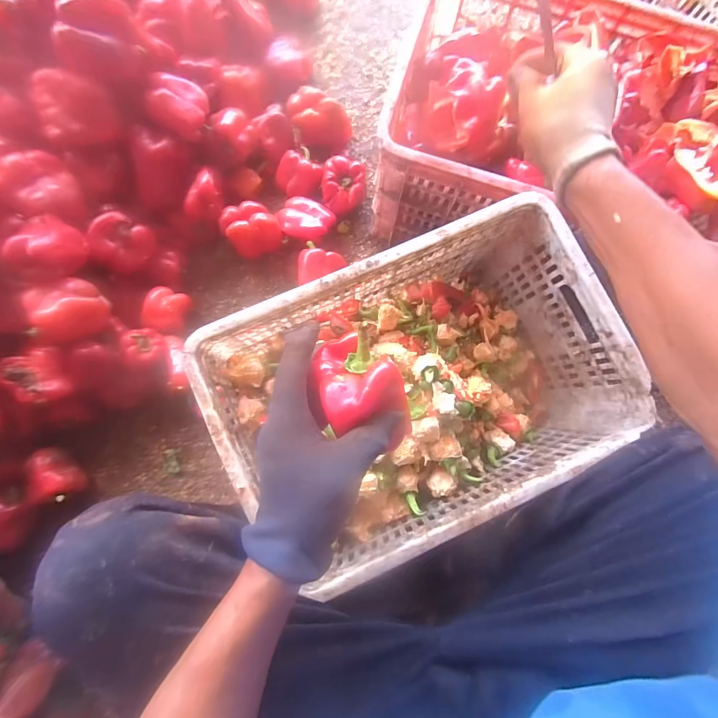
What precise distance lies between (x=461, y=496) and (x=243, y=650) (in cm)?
33.1

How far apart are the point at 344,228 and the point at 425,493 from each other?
52.6cm

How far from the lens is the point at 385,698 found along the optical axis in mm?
369

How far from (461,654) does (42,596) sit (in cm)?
38.6

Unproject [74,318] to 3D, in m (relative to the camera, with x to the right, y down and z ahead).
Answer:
(-0.454, -0.064, 0.591)

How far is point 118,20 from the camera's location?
560 millimetres

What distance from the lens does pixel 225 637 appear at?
267 millimetres

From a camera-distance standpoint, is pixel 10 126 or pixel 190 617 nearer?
pixel 190 617

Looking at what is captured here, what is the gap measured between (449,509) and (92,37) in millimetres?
842

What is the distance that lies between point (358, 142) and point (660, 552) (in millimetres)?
830

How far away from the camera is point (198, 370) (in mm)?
454

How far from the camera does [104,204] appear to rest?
627 millimetres

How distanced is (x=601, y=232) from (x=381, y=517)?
0.423 metres

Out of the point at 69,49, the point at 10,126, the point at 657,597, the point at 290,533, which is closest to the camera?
the point at 290,533

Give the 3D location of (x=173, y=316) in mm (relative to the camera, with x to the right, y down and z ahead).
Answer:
(-343, -78, 685)

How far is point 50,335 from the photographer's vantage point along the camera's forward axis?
579 mm

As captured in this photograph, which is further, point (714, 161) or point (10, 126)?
point (10, 126)

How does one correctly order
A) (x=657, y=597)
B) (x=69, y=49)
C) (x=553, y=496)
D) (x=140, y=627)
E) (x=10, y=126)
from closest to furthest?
(x=140, y=627) < (x=657, y=597) < (x=553, y=496) < (x=69, y=49) < (x=10, y=126)

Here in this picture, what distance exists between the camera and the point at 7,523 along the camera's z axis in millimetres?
658

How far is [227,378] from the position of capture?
52.5 centimetres

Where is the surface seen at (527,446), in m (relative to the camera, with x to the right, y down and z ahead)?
(0.269, 0.140, 0.588)

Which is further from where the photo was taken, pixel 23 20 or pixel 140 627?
pixel 23 20

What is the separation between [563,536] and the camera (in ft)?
1.396
